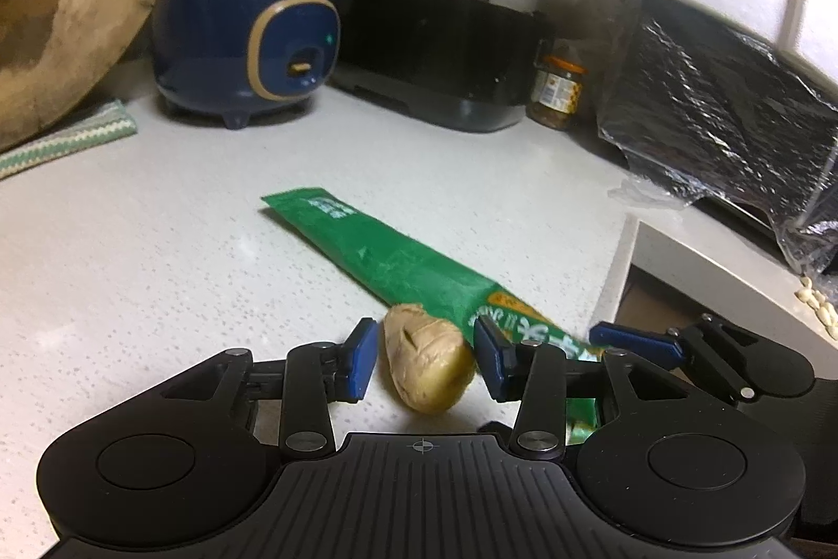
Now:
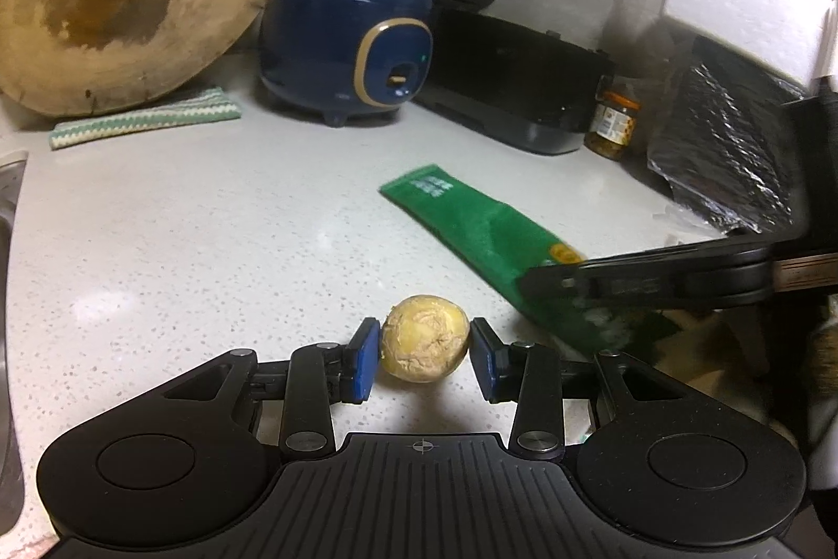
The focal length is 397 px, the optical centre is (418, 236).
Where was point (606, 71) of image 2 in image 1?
[544, 35]
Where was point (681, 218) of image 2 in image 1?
[639, 192]
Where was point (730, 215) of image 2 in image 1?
[694, 184]
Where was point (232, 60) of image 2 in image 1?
[133, 66]
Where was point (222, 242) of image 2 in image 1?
[95, 304]
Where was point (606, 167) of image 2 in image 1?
[552, 139]
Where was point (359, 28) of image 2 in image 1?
[249, 14]
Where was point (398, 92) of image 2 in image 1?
[303, 81]
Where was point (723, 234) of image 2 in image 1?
[688, 205]
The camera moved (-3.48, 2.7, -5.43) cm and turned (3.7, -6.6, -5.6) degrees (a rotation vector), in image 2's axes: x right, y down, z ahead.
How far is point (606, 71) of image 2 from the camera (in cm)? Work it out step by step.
Same point in image 1: (544, 35)
Lens distortion: too large to triangulate
Depth: about 50.8 cm
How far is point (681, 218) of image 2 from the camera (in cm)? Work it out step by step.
Same point in image 1: (639, 192)
Lens distortion: too large to triangulate
Depth: about 49.6 cm
